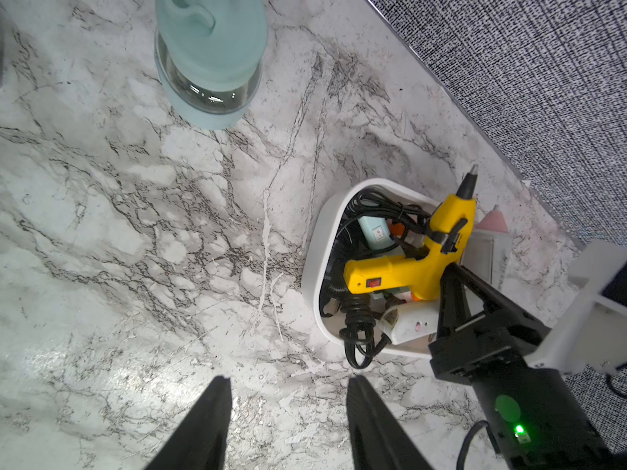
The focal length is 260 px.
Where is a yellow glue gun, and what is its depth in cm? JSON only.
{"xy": [382, 273], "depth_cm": 24.9}
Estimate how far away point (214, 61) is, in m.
0.16
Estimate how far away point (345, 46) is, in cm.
29.9
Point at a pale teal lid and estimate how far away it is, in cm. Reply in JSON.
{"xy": [212, 33], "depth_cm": 15.5}
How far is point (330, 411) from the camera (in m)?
0.35
